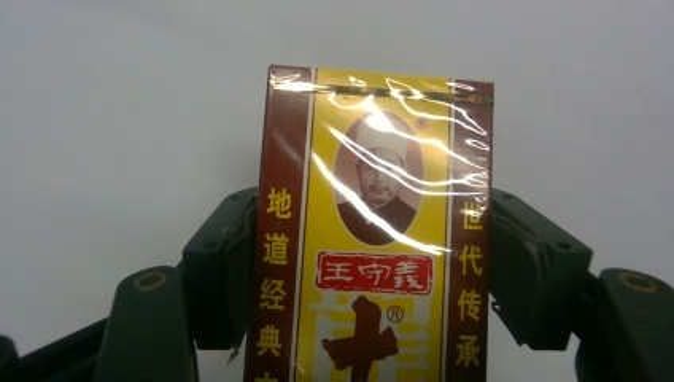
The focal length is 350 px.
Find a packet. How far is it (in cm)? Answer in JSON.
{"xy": [371, 292], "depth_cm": 8.0}
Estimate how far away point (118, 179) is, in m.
0.156
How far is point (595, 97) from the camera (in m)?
0.165
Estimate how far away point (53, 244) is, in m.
0.149
